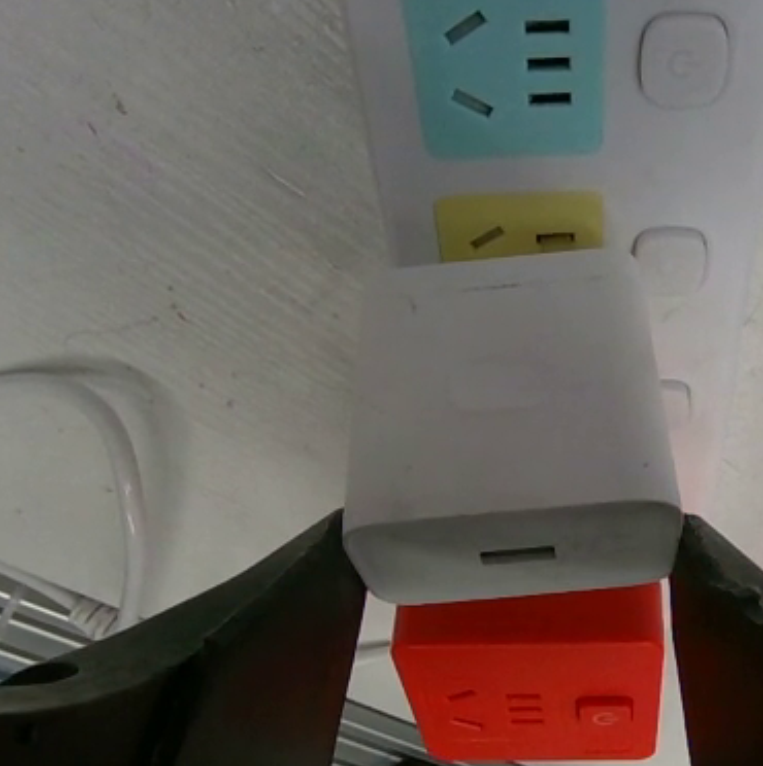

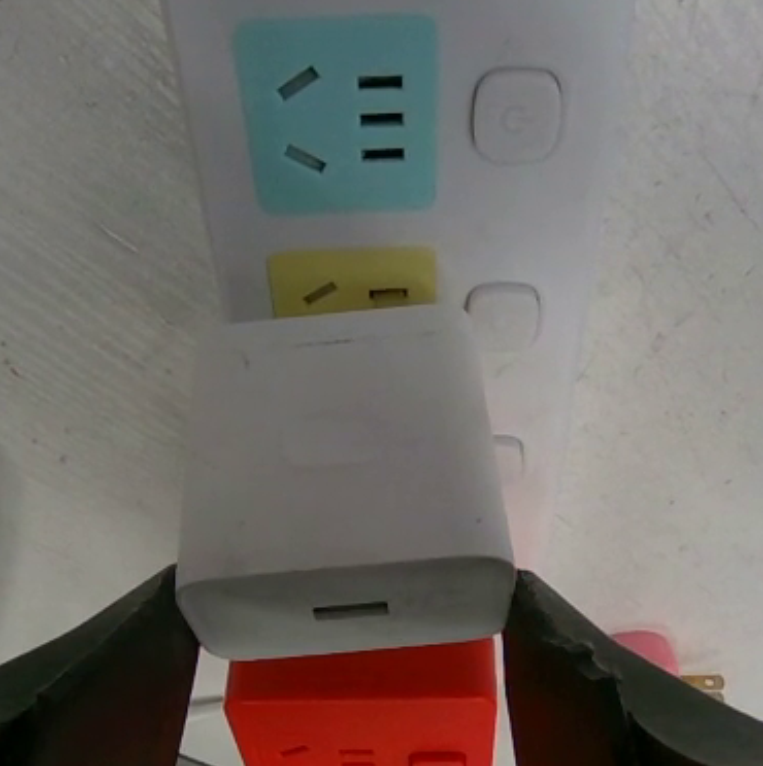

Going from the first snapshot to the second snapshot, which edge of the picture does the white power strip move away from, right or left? Right.
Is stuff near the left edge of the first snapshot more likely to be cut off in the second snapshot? Yes.
